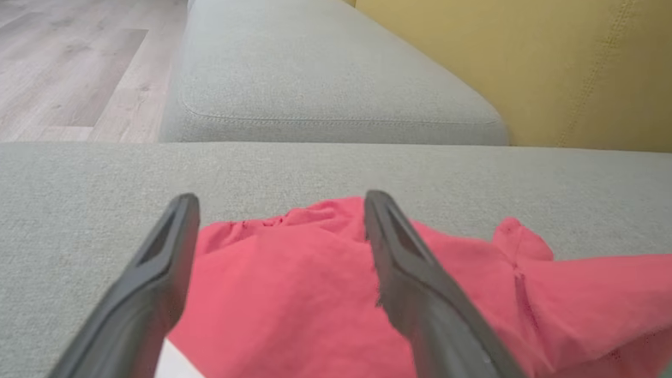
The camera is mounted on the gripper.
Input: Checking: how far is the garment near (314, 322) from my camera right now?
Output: approximately 17.1 centimetres
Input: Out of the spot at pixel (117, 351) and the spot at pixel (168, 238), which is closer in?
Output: the spot at pixel (117, 351)
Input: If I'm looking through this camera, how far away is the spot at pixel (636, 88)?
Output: approximately 65.7 centimetres
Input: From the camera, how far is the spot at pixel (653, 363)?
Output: approximately 24.9 centimetres
